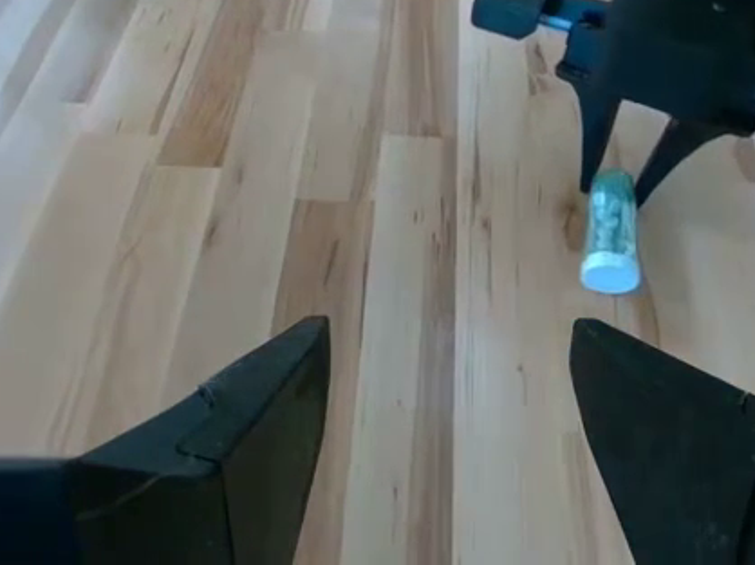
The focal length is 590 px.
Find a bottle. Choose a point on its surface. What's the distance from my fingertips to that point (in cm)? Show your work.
Where the fingertips would meet: at (463, 347), depth: about 11.0 cm
Bottle: at (611, 269), depth: about 27.1 cm
Forward = object depth - fingertip depth = 27.1 - 11.0 = 16.1 cm
Right of the fingertips: about 8.4 cm
Down from the fingertips: about -0.8 cm
Straight-line distance = sqrt(forward^2 + right^2 + down^2) = sqrt(16.1^2 + 8.4^2 + (-0.8)^2) = 18.2 cm
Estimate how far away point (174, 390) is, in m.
0.260
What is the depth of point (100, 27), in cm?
38.9
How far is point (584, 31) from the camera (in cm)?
26.5
